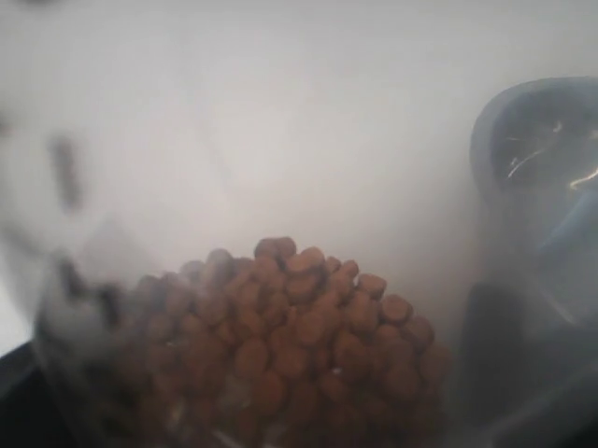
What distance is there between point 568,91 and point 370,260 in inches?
5.65

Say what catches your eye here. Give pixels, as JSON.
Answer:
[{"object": "bottle", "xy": [281, 168]}]

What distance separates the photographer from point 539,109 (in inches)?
9.18

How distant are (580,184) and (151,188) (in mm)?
206

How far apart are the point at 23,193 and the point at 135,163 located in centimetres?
4.3

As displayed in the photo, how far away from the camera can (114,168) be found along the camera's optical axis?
19.4 centimetres

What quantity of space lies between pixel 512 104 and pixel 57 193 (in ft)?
0.68

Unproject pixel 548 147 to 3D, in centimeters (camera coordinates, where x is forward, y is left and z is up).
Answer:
(23.9, -12.9, 2.8)

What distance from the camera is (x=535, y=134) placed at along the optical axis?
0.24 meters

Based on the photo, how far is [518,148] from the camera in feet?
0.77

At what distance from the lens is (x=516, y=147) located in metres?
0.23

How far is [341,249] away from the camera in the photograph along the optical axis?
182 millimetres

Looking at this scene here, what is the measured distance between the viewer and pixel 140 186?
19.0cm

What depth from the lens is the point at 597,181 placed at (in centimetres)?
23.4

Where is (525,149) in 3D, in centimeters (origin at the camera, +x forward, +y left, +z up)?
(23.7, -11.6, 2.7)
